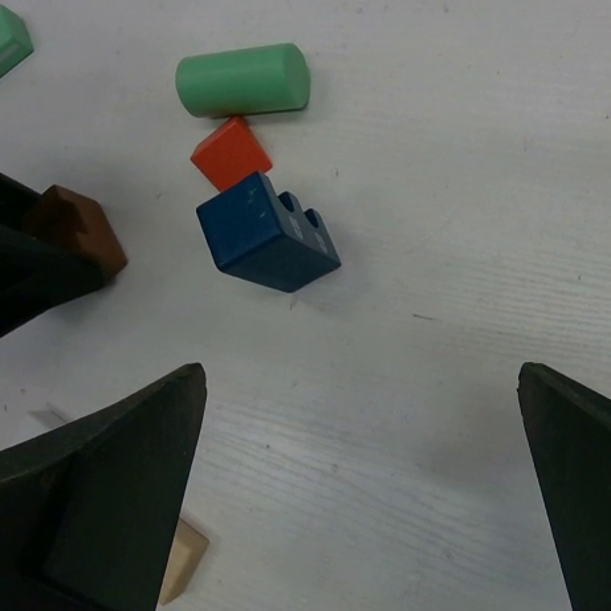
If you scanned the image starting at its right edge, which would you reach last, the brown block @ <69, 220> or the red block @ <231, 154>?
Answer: the brown block
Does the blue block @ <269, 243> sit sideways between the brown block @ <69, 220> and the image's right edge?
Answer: yes
